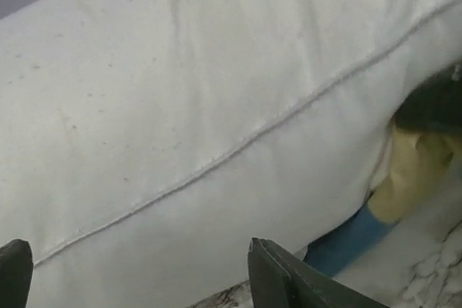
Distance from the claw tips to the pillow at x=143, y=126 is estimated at 0.068 m.
